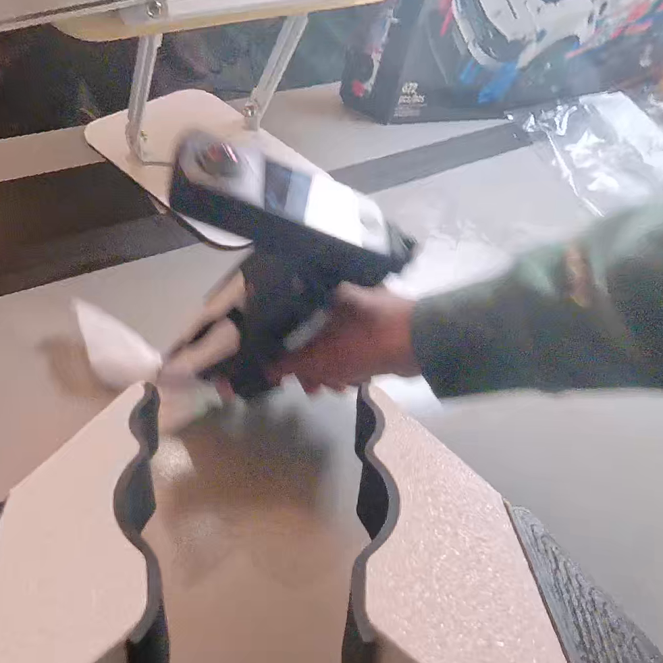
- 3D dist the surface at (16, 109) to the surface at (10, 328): 174.6cm
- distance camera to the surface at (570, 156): 72.9cm
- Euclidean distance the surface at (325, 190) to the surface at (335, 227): 2.6cm
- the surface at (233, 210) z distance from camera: 26.7cm
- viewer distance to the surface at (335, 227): 28.6cm
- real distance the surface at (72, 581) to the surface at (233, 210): 21.9cm
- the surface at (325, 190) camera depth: 30.0cm
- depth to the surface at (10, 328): 38.9cm
